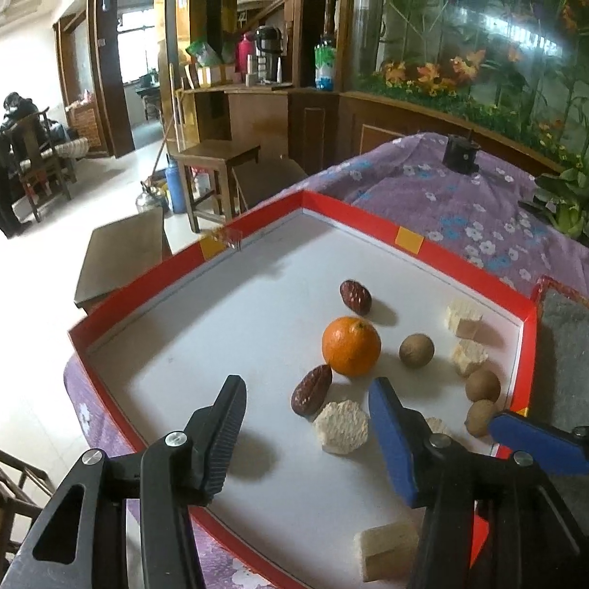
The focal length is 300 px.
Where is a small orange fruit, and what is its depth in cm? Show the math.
Pixel: (351, 345)
Edge pixels: (351, 316), (351, 376)
Size in pixels = 376 - 316 = 60 px
Actual size ≈ 3.4 cm
Distance = focal length · actual size / size in pixels = 300 · 3.4 / 60 = 17.0 cm
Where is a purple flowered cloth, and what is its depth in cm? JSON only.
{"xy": [401, 183], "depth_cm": 38.4}
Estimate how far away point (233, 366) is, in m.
0.176
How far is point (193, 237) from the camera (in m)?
1.504
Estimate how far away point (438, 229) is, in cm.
31.0
